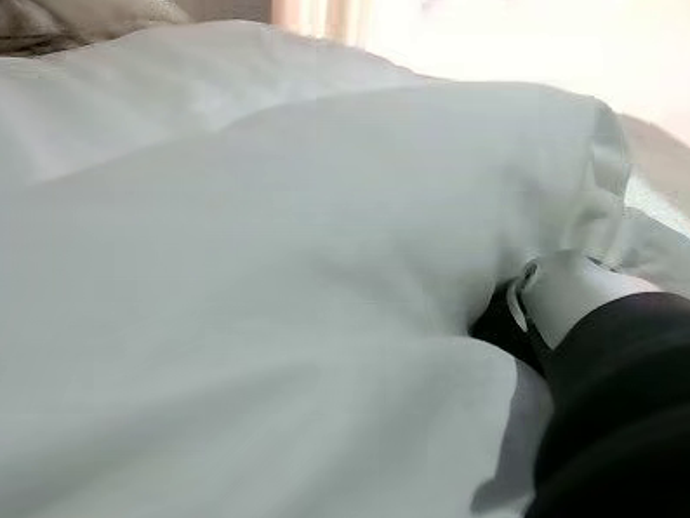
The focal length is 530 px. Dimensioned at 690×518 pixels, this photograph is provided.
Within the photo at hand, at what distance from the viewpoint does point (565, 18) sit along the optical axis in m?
2.99

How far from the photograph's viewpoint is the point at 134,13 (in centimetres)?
159.6

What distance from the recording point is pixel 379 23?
125.62 inches

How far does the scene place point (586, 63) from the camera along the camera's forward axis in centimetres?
307.3

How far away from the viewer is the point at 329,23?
10.647 feet

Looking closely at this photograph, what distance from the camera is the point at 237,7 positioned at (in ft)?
10.29

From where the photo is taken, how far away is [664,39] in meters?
2.94

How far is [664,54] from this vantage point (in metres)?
2.98
